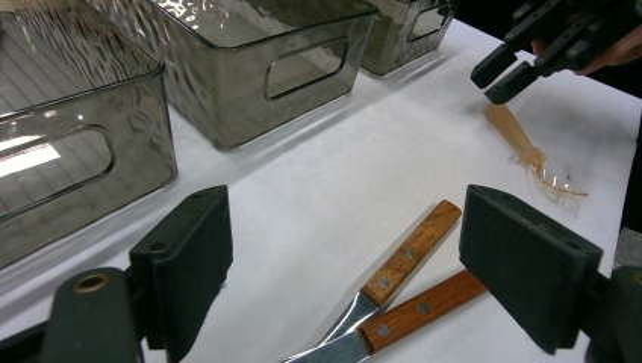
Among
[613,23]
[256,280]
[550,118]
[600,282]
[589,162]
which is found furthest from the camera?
[550,118]

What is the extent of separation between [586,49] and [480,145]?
0.11 m

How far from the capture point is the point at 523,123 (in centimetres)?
33.8

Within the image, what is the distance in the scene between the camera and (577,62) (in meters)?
0.27

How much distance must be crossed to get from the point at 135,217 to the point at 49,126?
7.0cm

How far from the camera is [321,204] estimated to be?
21.5cm

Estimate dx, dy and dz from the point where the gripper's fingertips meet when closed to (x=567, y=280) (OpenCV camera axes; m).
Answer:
(0.038, 0.012, -0.051)

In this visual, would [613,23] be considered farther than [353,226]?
Yes

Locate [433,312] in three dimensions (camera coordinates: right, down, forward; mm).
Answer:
(57, 66, 166)

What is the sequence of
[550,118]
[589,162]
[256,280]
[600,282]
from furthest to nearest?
1. [550,118]
2. [589,162]
3. [256,280]
4. [600,282]

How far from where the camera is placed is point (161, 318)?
65mm

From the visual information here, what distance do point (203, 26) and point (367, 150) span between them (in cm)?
22.5

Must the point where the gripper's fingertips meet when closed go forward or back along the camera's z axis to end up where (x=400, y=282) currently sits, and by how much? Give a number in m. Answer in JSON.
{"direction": "forward", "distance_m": 0.062}

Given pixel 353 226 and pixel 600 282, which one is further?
pixel 353 226

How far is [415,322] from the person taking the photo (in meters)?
0.16

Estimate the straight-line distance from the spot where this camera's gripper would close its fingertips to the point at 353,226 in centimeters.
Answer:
9.7

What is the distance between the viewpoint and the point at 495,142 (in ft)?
1.00

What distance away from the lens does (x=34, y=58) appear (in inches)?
10.00

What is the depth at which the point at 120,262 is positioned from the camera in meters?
0.16

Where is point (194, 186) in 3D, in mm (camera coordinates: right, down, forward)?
(-79, 3, 204)

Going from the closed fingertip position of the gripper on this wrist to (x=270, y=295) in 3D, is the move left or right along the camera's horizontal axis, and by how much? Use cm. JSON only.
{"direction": "left", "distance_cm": 3.5}

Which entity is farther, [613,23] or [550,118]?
[550,118]

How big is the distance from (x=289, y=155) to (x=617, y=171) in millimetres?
312

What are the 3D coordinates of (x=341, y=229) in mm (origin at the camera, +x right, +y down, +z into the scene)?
(13, 29, 205)

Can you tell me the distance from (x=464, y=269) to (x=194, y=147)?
7.61 inches

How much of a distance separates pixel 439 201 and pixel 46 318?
0.729ft

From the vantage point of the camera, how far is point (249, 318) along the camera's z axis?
15.9 cm
